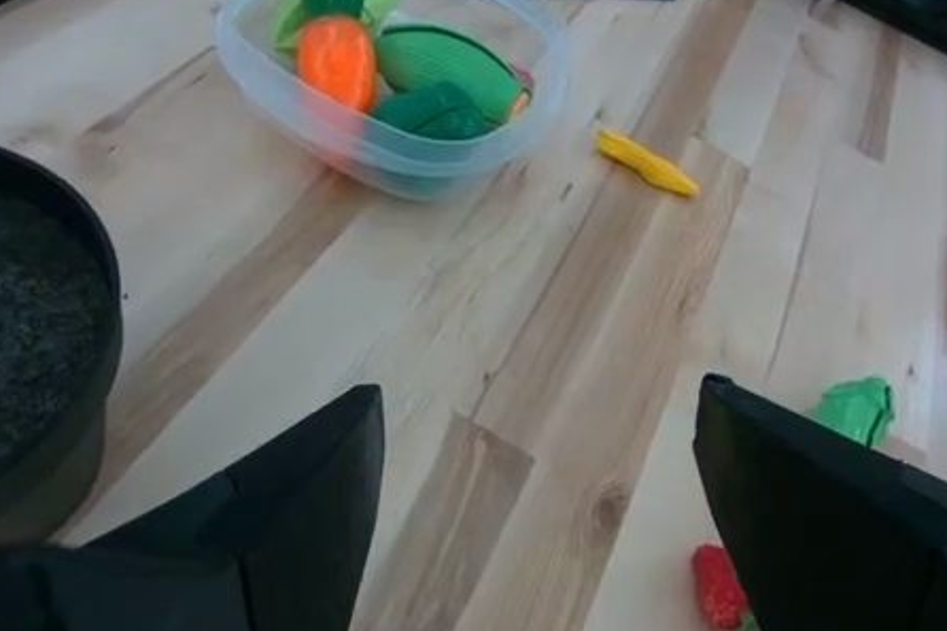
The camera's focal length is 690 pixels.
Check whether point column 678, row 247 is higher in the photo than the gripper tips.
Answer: Yes.
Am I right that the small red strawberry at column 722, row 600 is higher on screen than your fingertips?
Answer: No.
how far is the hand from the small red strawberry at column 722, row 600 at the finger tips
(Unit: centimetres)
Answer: 20.2 cm in a straight line.
